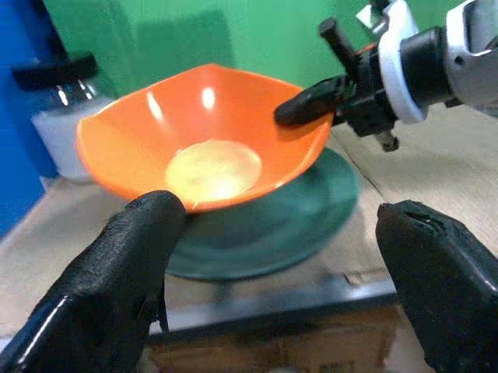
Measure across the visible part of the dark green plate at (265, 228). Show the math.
Physical span ~ 19.1 cm
Edges: (172, 274), (356, 184)
Apparent span = sqrt((356 - 172)**2 + (274 - 184)**2) = 205 px
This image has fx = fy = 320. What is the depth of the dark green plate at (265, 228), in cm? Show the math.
Distance from the camera = focal length * physical span / apparent span = 320 * 19.1 / 205 = 29.8 cm
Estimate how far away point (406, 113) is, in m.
0.20
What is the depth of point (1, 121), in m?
0.38
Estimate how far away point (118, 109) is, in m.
0.29
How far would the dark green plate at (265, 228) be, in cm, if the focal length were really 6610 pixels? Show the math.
Distance from the camera = focal length * physical span / apparent span = 6610 * 19.1 / 205 = 615.9 cm
